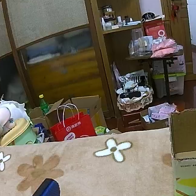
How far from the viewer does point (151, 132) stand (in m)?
0.481

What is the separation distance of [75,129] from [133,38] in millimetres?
721

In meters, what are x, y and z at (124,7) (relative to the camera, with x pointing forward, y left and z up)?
(1.394, -0.181, 0.754)

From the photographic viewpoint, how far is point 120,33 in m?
1.438

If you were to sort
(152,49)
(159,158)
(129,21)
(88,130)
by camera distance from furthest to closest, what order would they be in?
1. (129,21)
2. (152,49)
3. (88,130)
4. (159,158)

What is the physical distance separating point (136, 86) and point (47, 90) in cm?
76.4

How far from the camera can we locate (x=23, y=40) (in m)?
1.361

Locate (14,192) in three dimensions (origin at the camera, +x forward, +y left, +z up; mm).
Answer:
(402, 231, -229)

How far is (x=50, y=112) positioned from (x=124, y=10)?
975mm

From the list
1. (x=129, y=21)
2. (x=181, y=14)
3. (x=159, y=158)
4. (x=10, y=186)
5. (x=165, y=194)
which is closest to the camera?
(x=165, y=194)

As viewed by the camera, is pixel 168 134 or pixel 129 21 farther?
pixel 129 21

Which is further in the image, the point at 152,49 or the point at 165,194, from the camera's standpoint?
the point at 152,49

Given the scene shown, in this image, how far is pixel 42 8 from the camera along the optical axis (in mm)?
1246

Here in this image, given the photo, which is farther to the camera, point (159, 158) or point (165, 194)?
point (159, 158)

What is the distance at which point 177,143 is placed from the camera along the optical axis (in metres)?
0.367

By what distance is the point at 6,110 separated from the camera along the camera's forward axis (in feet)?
2.722

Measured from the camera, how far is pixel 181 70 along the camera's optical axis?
147.6cm

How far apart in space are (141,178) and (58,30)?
123.6cm

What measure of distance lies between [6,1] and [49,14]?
44.6 cm

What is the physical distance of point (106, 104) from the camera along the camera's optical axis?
1491 mm

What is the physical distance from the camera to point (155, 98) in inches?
62.78

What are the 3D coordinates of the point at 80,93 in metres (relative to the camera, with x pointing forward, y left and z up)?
(1.537, 0.145, 0.039)

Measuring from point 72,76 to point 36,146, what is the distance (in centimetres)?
98.0
